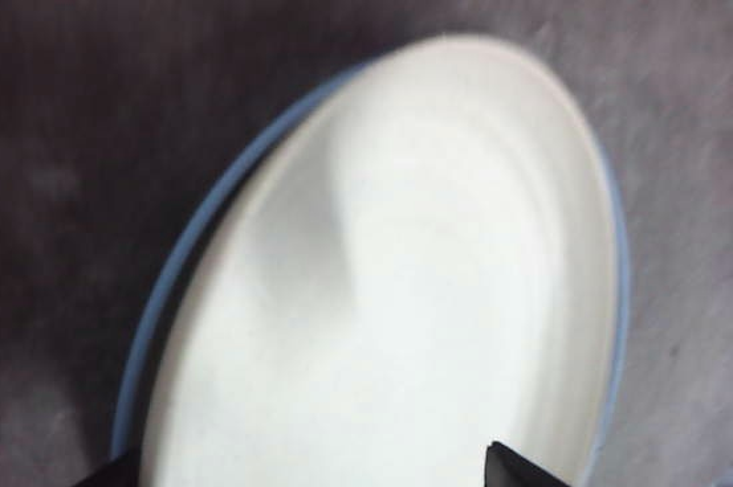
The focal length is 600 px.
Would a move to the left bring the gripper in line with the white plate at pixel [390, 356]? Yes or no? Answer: no
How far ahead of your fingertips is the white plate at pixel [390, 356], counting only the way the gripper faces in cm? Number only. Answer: 6.7
